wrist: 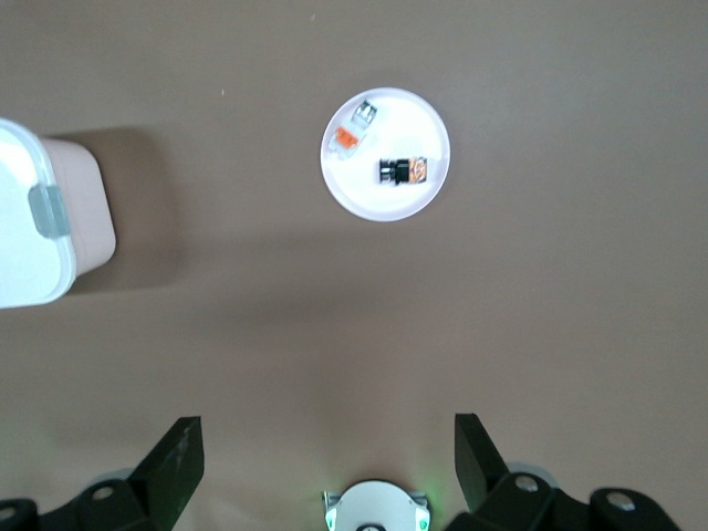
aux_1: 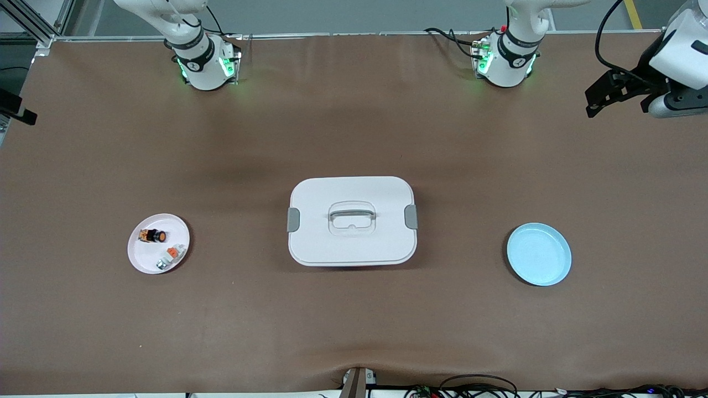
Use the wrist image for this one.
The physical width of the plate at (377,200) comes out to 186 mm.
